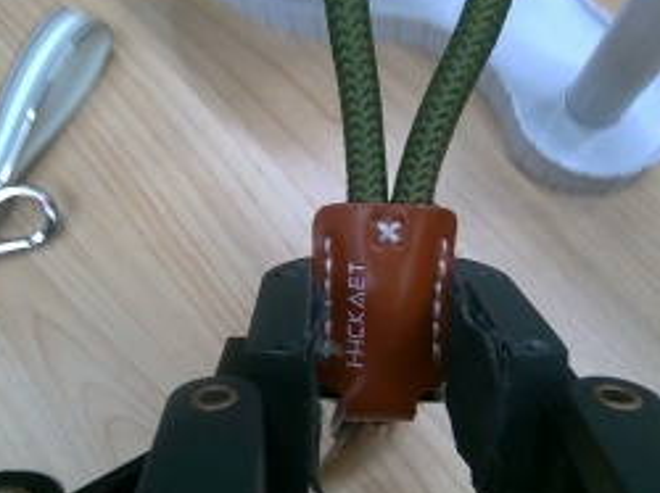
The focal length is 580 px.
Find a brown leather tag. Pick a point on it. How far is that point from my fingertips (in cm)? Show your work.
Where the fingertips would meet: pixel (379, 309), depth ≈ 11.2 cm
Brown leather tag: pixel (384, 243), depth ≈ 8.9 cm
Ahead = object depth − fingertip depth = 8.9 − 11.2 = -2.3 cm
Right of the fingertips ≈ -0.1 cm
Down from the fingertips ≈ -1.2 cm
Straight-line distance = √(ahead² + right² + down²) = √((-2.3)² + (-0.1)² + (-1.2)²) = 2.6 cm
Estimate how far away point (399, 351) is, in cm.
9.2
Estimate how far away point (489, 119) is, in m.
0.21
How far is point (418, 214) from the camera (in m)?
0.09
